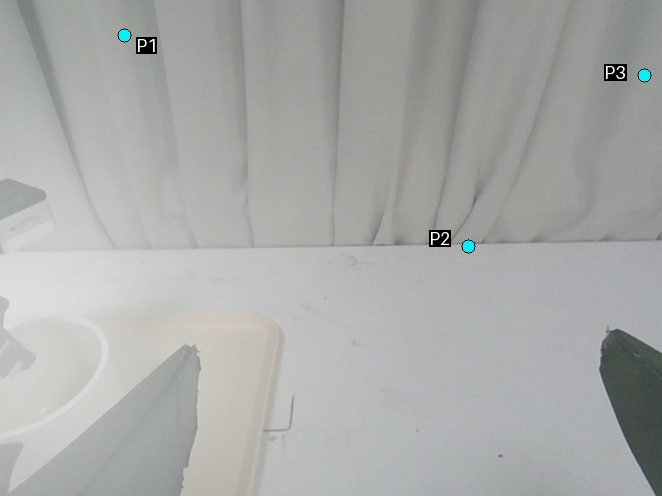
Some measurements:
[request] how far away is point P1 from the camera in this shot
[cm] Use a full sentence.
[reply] Seen from the camera, point P1 lies at a depth of 46 centimeters.
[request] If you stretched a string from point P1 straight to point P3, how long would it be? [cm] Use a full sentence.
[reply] In the real scene, point P1 and point P3 are separated by 52 centimeters, point to point.
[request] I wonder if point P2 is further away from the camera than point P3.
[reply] Yes
